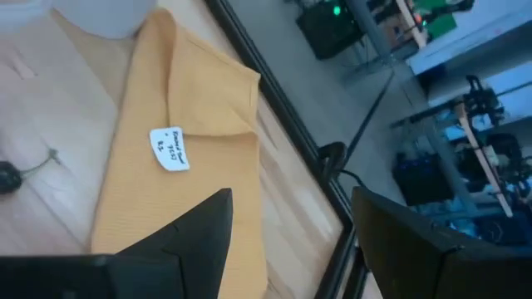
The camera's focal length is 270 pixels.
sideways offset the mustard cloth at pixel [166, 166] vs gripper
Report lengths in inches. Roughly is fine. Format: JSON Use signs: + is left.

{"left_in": 5}

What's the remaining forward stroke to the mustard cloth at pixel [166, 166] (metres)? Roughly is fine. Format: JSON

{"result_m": 0.16}

